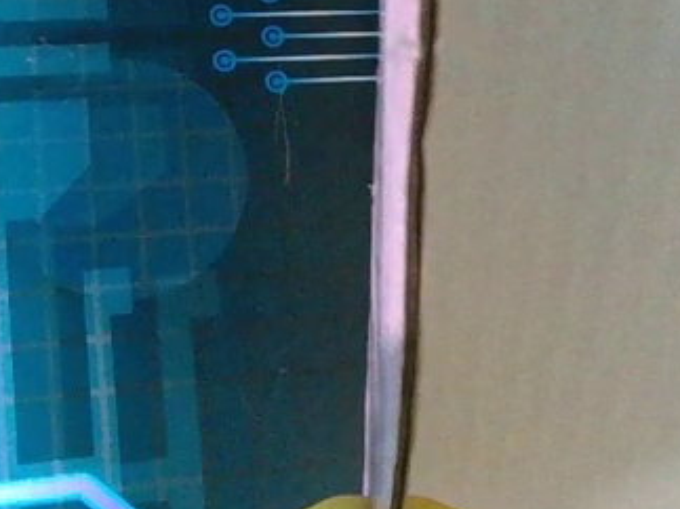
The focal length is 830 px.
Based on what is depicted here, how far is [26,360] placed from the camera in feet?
1.969

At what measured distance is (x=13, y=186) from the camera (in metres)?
0.611

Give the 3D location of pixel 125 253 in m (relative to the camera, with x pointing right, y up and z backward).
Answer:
(-0.158, 0.001, -0.617)

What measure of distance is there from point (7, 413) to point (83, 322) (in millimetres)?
81

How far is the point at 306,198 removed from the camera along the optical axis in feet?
2.105

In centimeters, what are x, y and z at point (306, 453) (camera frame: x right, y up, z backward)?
(-2.5, -14.9, -62.2)

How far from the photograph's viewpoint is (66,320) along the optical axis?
0.606m

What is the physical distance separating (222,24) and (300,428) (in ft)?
1.042

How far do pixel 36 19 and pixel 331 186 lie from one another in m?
0.255

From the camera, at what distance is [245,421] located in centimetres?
61.8

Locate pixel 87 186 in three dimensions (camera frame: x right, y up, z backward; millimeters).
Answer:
(-187, 51, -618)

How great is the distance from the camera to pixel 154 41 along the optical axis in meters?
0.636

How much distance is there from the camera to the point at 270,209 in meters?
0.636

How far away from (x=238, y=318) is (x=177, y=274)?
0.056m

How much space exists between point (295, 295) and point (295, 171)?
0.316ft

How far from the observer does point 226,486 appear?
2.004 ft

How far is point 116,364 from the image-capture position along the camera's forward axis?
1.996ft

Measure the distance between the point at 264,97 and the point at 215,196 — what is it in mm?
87
